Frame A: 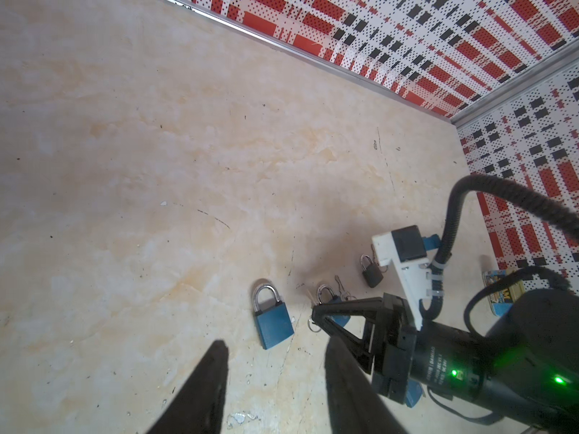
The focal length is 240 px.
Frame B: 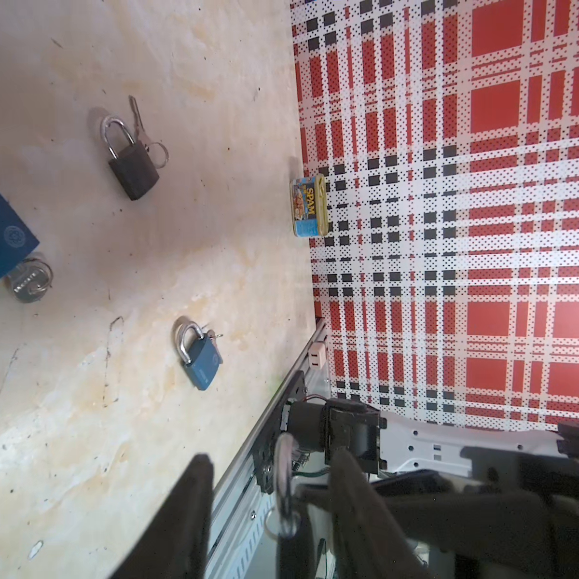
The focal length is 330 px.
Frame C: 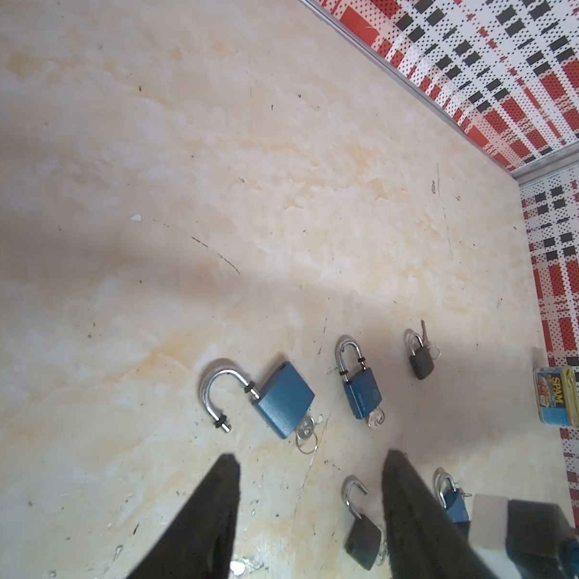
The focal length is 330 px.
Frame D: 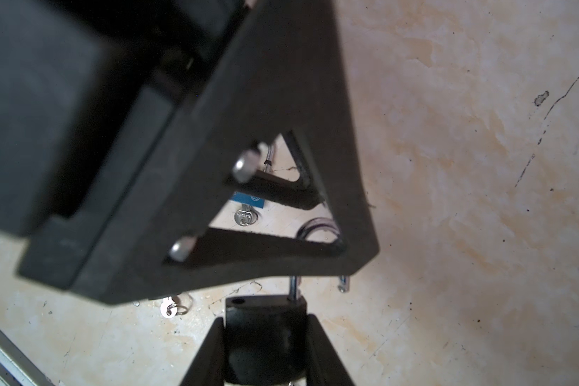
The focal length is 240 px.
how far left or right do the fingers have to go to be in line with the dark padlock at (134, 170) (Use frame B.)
Probably 94 mm left.

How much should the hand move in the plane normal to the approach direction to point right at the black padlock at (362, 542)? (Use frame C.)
48 mm right and 234 mm down to line up with the black padlock at (362, 542).

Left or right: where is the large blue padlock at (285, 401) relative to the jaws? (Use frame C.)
Left, I think.

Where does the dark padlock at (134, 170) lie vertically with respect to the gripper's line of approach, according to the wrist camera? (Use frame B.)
Looks like 53 mm up.

